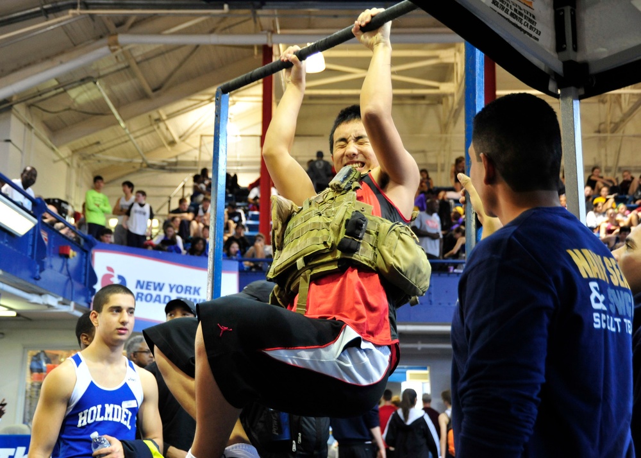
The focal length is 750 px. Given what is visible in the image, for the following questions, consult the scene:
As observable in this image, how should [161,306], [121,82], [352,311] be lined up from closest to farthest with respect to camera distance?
1. [352,311]
2. [161,306]
3. [121,82]

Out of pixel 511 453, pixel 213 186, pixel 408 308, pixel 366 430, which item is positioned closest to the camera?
pixel 511 453

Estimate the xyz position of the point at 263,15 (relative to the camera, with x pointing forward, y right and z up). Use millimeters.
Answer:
(15500, -1175, 4427)

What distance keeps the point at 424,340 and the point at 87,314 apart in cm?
1182

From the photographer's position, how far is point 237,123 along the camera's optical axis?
2186cm

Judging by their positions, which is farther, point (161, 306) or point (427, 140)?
point (427, 140)

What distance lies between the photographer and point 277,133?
2.57m

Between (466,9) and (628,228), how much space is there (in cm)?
1119

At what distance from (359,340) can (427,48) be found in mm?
18216

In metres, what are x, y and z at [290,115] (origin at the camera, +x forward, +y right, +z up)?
(2.61, -0.10, 0.40)

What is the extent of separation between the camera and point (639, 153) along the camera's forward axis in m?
20.1

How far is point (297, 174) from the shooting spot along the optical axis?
251cm

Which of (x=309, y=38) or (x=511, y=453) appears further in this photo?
(x=309, y=38)

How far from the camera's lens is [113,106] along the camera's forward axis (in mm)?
18250

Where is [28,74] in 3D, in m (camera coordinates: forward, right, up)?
(14.93, -5.82, 3.09)

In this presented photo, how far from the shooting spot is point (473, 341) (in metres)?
1.47

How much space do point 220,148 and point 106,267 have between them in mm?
9122

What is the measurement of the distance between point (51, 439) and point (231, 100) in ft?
58.8

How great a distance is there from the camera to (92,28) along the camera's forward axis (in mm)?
15750

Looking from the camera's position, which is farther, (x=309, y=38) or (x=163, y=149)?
(x=163, y=149)

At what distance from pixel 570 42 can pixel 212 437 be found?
5.01ft

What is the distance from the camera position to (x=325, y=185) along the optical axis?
1296 centimetres

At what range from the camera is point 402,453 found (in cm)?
723
